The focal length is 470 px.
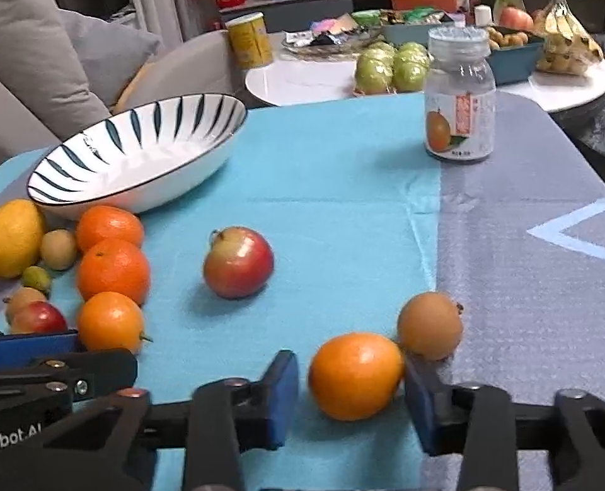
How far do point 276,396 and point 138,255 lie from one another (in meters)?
0.147

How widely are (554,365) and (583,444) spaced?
111mm

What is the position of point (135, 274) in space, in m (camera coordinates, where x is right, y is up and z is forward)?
(-0.083, -0.014, 0.221)

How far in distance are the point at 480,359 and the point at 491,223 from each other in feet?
0.307

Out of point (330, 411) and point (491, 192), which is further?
point (491, 192)

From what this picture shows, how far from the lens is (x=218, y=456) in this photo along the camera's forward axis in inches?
2.66

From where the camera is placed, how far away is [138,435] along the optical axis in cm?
7.7

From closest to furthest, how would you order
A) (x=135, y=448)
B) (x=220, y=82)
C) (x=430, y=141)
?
(x=135, y=448), (x=430, y=141), (x=220, y=82)

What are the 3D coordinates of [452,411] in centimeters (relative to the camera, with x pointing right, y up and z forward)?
(3.2, -3.6, 9.4)

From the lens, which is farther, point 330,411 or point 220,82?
point 220,82

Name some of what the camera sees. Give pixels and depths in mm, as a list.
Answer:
- brown fruit (431, 325): 164 mm

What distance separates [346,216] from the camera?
0.265 m

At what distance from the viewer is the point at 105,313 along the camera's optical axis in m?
0.191

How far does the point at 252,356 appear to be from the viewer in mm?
194

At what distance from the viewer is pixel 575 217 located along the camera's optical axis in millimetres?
228

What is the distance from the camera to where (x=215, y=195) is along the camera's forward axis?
312mm

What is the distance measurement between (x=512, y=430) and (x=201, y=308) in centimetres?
17.5

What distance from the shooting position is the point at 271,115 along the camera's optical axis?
1.357ft
